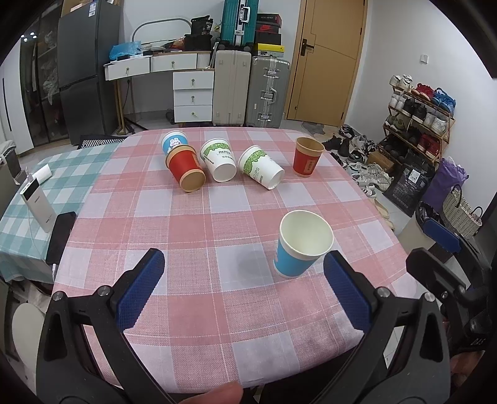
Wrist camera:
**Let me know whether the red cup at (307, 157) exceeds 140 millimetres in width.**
no

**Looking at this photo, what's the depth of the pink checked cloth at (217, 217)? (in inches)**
~13.7 inches

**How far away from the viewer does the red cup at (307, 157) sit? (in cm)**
~43.2 centimetres

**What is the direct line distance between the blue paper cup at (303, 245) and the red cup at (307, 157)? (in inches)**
~9.6 inches

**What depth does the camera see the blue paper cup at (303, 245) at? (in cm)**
~26.5 centimetres

